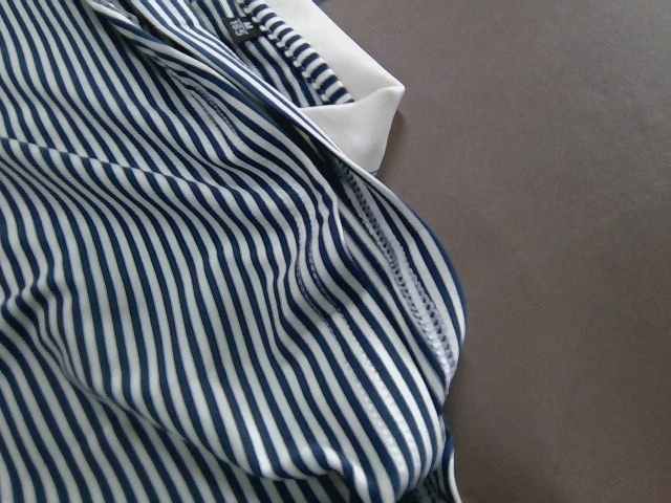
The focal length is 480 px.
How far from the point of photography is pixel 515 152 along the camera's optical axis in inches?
7.91

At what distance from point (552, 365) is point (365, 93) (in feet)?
0.42

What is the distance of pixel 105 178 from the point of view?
189 mm

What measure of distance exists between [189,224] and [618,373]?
0.17 m

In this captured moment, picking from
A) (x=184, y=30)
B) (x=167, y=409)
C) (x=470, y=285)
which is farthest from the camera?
(x=184, y=30)

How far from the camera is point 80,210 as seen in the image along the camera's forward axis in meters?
0.19

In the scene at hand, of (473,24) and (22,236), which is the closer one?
(22,236)

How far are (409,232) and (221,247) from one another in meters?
0.07

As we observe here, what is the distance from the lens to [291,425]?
0.520 feet

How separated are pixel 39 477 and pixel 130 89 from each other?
153mm

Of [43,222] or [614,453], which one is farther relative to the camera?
[43,222]

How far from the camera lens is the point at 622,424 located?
0.17 m

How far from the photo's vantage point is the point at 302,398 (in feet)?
0.53

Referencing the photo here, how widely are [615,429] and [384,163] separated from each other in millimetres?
129

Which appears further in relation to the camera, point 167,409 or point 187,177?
point 187,177

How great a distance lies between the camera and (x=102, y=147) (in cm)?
20.1

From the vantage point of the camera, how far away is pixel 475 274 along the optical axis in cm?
18.5

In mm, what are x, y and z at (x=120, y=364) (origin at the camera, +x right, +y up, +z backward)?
(-75, -40, -168)

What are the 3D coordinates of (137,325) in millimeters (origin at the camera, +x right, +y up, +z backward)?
(-72, -27, -175)

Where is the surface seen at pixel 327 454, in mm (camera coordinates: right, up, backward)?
(-3, -64, -152)

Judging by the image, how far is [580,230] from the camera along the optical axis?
0.617 feet

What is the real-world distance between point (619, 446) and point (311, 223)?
0.426ft

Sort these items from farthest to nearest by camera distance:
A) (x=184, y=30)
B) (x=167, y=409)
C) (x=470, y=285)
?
(x=184, y=30), (x=470, y=285), (x=167, y=409)
